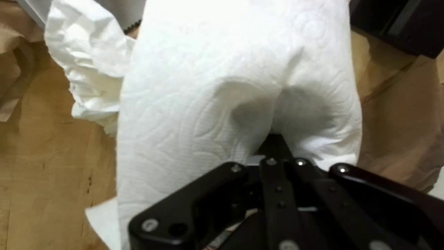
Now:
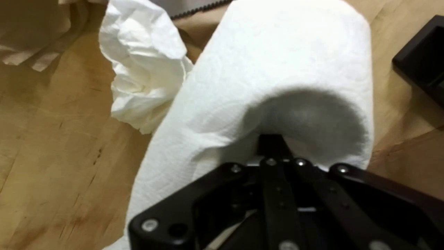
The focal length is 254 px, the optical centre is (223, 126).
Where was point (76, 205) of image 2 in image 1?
[84, 235]
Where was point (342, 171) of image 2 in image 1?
on the gripper
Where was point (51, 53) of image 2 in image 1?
[11, 101]
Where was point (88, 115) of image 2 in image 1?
[67, 148]
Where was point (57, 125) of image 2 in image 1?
[40, 166]
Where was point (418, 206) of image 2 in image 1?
on the gripper
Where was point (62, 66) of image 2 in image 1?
[26, 109]
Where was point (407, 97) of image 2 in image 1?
[365, 48]
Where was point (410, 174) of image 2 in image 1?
[387, 118]
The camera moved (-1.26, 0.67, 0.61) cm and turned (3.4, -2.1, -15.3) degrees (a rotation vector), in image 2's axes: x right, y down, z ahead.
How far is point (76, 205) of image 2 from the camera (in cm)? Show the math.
Match in image 1: (84, 235)
Lens distortion: small
Corrected for the turn = (84, 235) rotated by (-3.4, 2.1, 15.3) degrees = (67, 211)
Disparity in x = 67 − 76 = -9 px, too small to triangulate
Estimated depth ≈ 23.8 cm
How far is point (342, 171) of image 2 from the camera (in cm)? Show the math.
Match in image 1: it moves with the camera, so can't triangulate
Estimated depth ≈ 11.8 cm
